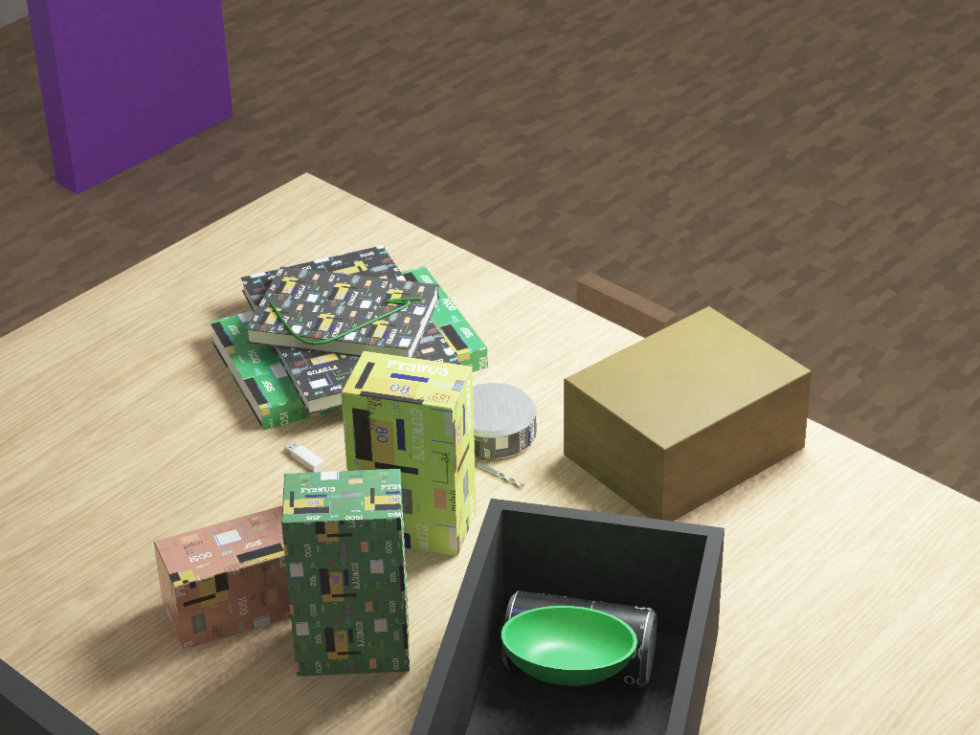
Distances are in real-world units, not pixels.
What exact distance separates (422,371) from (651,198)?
223.8cm

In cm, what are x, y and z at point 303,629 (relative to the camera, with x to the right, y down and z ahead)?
(-15.6, 21.9, 177.5)

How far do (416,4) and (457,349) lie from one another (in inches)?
106.75

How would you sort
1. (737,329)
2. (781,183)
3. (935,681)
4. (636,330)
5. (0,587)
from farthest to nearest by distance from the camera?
(781,183)
(636,330)
(737,329)
(0,587)
(935,681)

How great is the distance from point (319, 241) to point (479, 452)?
1.420ft

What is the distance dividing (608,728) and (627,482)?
0.295 metres

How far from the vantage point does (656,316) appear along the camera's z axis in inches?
126.90

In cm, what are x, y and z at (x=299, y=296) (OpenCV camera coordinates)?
(-19.5, -7.3, 216.4)

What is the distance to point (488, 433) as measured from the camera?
201.9cm

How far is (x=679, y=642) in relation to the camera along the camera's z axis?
1.828 metres

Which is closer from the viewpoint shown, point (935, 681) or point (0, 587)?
point (935, 681)

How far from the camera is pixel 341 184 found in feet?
13.507

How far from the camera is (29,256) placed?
3.932m

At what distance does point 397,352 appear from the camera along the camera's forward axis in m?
2.094

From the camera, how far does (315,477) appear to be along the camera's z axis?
1.752 meters

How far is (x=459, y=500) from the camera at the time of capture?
1.903 m

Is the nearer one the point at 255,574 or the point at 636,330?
the point at 255,574

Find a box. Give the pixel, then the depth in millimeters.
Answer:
[416,440], 1858 millimeters
